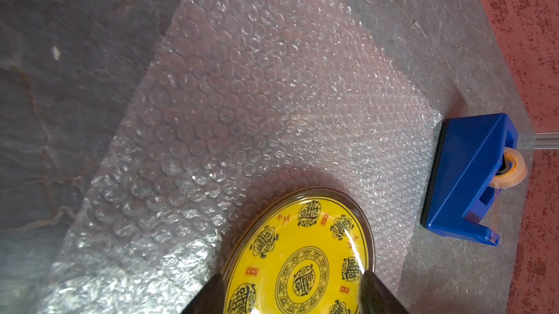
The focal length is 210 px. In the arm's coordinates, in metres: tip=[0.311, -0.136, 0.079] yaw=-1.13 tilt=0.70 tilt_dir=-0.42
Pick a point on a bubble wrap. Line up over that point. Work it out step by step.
Bubble wrap: pixel (273, 105)
Spot straight below the gripper: (250, 240)
Error right in the image ~ 0.024 m
Error up in the image ~ 0.090 m
Image right, in the arm's axes = (cos(yaw), sin(yaw)) = (cos(-1.13), sin(-1.13)) = (0.427, -0.904)
Image up, in the arm's axes = (-sin(yaw), cos(yaw)) = (0.904, 0.427)
Move = error right * image right + error up * image up = 0.024 * (0.427, -0.904) + 0.090 * (0.904, 0.427) = (0.092, 0.017) m
Target = tip + move = (0.311, -0.136) + (0.092, 0.017) = (0.403, -0.119) m
Length of the move = sqrt(0.092**2 + 0.017**2) = 0.094 m
Lined up before moving (within 0.02 m)? 0.094 >= 0.02, so no
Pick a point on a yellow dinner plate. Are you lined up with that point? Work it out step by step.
Yellow dinner plate: pixel (300, 260)
Spot straight below the gripper: (250, 240)
Error right in the image ~ 0.046 m
Error up in the image ~ -0.028 m
Image right, in the arm's axes = (cos(yaw), sin(yaw)) = (cos(-1.13), sin(-1.13)) = (0.427, -0.904)
Image up, in the arm's axes = (-sin(yaw), cos(yaw)) = (0.904, 0.427)
Move = error right * image right + error up * image up = 0.046 * (0.427, -0.904) + (-0.028) * (0.904, 0.427) = (-0.006, -0.054) m
Target = tip + move = (0.311, -0.136) + (-0.006, -0.054) = (0.305, -0.190) m
Length of the move = sqrt((-0.006)**2 + (-0.054)**2) = 0.054 m
Lined up (within 0.02 m)? 0.054 >= 0.02, so no
